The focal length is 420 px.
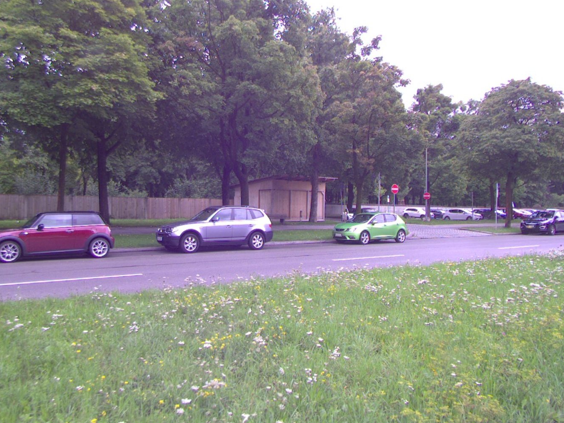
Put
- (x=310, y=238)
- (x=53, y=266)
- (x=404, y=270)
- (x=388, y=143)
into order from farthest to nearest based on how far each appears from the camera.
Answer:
(x=388, y=143) → (x=310, y=238) → (x=53, y=266) → (x=404, y=270)

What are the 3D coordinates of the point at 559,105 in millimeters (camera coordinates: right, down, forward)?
(19772, -7367, 31821)

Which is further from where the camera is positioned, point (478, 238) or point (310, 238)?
point (478, 238)

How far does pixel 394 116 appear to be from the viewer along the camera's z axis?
24951 millimetres

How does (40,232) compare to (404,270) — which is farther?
(40,232)

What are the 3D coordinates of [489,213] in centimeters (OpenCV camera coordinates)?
(2128, 16, 4548)

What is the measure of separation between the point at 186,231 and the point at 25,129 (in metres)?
12.8

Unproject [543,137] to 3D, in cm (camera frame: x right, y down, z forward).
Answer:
(2011, -556, 3430)

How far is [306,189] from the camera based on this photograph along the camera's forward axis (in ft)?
124

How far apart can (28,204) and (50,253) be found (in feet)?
67.1

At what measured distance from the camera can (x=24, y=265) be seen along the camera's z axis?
383 inches

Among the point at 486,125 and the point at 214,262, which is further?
the point at 486,125

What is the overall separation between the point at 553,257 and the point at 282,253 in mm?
6818

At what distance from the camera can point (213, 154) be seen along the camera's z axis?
2395 centimetres

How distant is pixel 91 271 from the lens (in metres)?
8.85

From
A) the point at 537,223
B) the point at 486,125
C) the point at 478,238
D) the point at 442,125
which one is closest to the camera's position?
the point at 478,238

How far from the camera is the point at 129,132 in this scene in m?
23.4

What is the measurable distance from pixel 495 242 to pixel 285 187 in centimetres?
1978

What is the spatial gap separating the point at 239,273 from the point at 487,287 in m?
4.62

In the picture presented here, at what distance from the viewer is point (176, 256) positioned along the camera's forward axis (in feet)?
39.4

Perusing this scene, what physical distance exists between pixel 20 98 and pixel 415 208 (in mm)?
57802

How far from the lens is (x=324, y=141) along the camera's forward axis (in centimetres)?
2997

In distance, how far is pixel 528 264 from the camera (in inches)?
359
